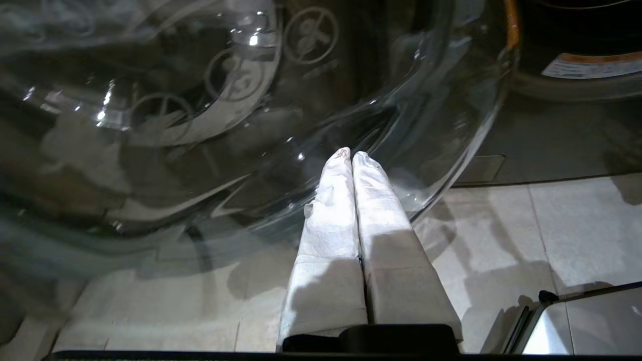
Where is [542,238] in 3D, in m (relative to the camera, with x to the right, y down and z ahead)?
(0.535, 0.138, 0.783)

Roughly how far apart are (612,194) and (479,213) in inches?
11.43

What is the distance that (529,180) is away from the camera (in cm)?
83.4

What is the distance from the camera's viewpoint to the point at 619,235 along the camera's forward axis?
0.726m

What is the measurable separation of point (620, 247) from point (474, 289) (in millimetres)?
321

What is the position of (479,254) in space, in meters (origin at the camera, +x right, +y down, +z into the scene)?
(0.400, 0.185, 0.825)

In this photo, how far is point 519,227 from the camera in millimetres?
813

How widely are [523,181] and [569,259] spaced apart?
0.211 m

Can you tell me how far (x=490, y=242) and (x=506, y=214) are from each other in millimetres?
85

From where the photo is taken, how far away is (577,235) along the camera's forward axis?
29.81 inches

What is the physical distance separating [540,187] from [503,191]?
85 millimetres

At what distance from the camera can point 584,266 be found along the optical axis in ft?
2.386

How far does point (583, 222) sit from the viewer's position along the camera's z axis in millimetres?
764

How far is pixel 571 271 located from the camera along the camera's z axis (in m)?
0.733

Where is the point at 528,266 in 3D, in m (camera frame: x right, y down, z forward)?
(0.493, 0.203, 0.771)

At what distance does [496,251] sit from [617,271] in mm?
234

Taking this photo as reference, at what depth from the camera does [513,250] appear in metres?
0.797

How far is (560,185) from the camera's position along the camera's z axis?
81.6 cm
